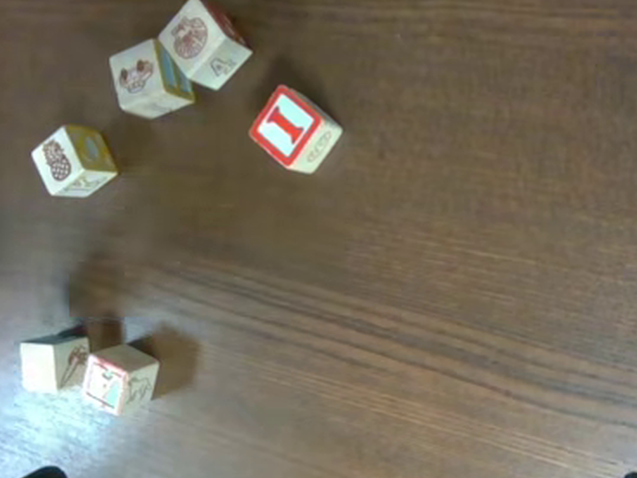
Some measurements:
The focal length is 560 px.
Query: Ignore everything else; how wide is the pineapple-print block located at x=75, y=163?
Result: 4.3 centimeters
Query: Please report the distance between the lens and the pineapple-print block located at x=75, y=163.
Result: 32.5 centimeters
